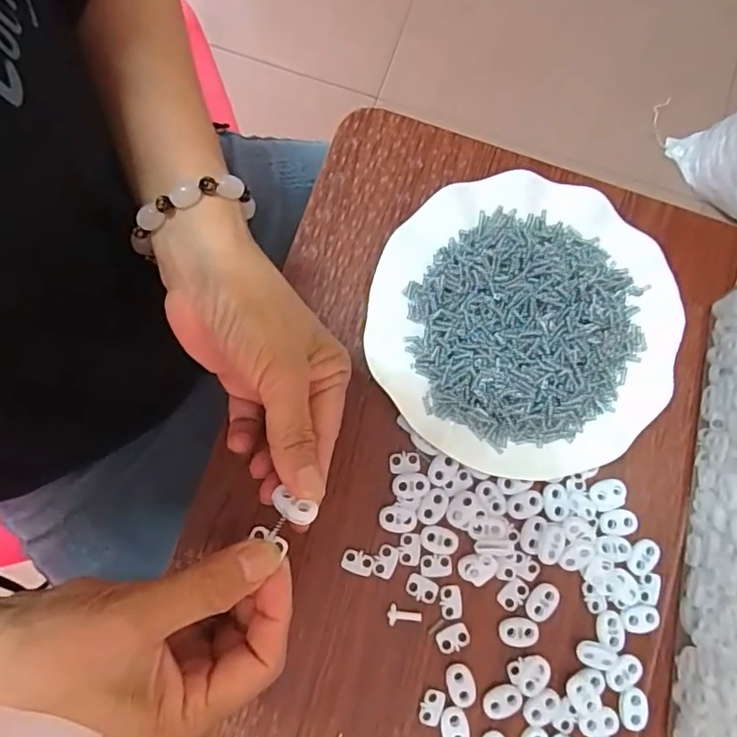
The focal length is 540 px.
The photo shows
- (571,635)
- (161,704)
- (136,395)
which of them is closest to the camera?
(161,704)

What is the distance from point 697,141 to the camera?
945 mm

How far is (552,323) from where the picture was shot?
327mm

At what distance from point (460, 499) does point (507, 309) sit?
120 millimetres

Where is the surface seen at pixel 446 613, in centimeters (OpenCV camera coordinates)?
(4.6, 14.5, 32.1)

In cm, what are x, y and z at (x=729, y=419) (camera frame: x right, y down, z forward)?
(21.1, 3.0, 31.9)

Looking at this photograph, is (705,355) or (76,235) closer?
(705,355)

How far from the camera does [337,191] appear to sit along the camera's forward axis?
369mm

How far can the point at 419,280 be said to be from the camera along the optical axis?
0.34 m

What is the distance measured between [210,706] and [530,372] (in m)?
0.23

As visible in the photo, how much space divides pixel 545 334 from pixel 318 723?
260 millimetres

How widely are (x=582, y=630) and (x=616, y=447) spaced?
0.11 metres

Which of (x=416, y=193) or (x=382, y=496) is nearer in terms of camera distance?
(x=382, y=496)

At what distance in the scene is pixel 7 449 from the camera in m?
0.37

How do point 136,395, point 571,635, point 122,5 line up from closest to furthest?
point 122,5, point 571,635, point 136,395

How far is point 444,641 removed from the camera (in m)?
0.32

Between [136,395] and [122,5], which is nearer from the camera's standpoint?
[122,5]

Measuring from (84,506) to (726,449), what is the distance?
1.501 ft

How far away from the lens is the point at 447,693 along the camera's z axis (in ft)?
1.03

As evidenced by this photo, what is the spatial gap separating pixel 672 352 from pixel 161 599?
311mm

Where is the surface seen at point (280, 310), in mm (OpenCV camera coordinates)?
(-40, -26, 245)

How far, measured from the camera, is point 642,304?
1.130ft

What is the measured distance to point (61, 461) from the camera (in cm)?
38.6
